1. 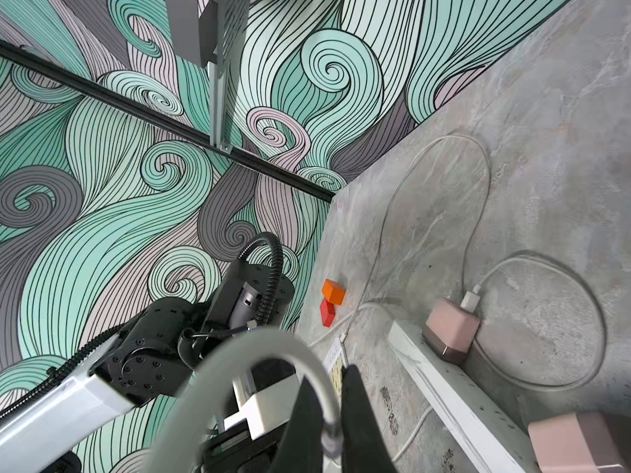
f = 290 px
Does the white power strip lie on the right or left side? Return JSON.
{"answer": "right"}
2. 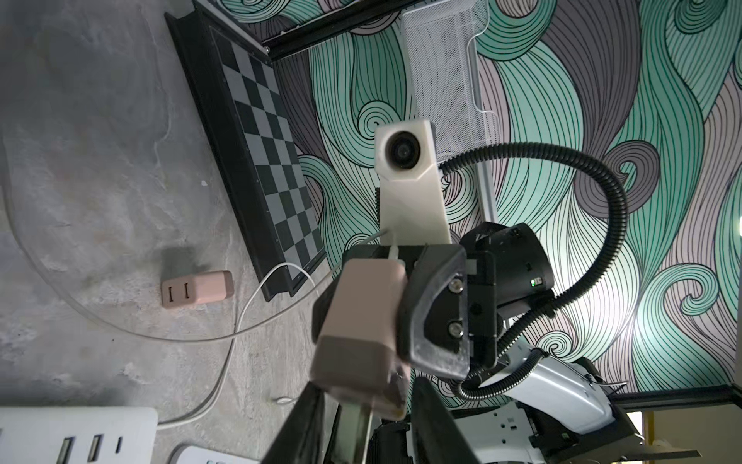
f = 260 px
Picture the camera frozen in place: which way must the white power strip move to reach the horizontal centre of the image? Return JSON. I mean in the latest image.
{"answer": "right"}
